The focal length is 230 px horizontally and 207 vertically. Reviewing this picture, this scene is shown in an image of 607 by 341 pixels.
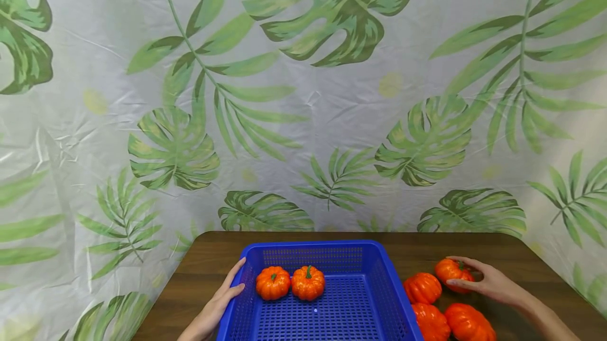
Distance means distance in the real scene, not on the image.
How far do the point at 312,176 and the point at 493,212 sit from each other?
1.753 ft

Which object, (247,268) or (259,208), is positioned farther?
(259,208)

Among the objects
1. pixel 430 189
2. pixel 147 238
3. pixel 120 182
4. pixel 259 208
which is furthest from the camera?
pixel 259 208

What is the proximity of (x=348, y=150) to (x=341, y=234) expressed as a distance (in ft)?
1.088

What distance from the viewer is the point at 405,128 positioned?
21.00 inches

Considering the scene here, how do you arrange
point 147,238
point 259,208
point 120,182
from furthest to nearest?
point 259,208 > point 147,238 > point 120,182

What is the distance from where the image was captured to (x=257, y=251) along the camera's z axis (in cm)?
57.2

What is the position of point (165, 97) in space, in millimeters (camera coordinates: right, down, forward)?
(-292, -181, 502)

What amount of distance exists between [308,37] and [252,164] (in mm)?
341

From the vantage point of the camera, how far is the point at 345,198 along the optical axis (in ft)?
2.132

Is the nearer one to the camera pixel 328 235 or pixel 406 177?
pixel 406 177

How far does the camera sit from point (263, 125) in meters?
0.540

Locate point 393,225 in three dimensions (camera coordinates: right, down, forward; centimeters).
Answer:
(29.4, 18.6, 71.3)

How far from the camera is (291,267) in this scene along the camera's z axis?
59.0 centimetres

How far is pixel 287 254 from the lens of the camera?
23.15 inches

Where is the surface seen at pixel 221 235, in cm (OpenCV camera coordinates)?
(-25.3, 23.2, 75.0)

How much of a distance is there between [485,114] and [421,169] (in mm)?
183

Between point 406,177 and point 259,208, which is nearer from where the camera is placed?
point 406,177

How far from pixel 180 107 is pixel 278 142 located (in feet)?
0.778

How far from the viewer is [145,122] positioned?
0.530 metres

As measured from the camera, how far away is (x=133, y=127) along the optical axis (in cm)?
51.5

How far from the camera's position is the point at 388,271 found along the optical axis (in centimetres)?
49.3

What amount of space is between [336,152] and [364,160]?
0.071m
